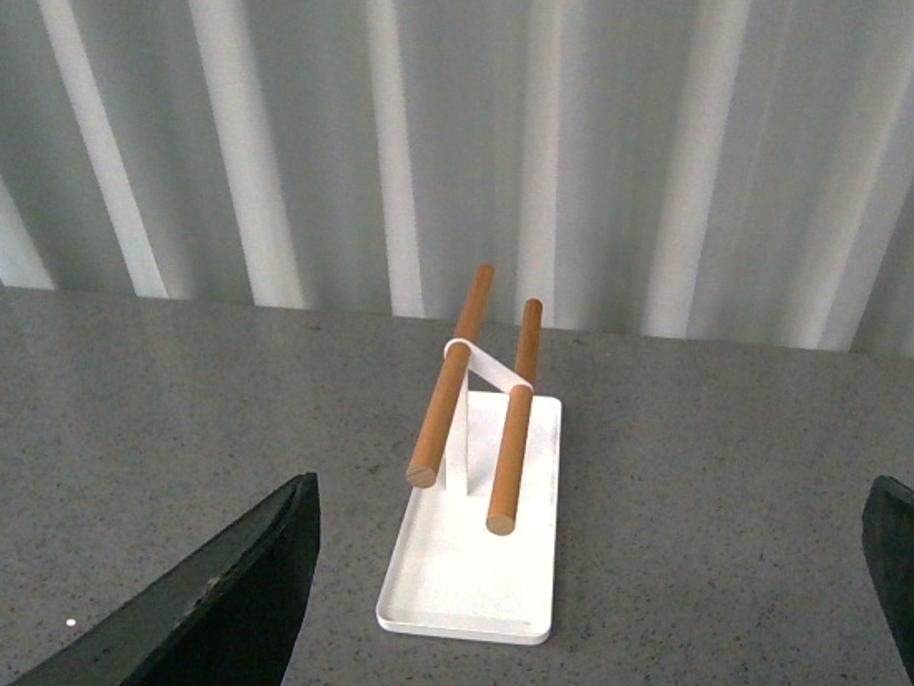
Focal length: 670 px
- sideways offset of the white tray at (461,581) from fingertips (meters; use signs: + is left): 0.049
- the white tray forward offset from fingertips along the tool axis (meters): 0.220
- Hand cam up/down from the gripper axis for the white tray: down
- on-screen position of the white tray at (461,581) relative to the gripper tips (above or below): below
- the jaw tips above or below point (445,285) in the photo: below
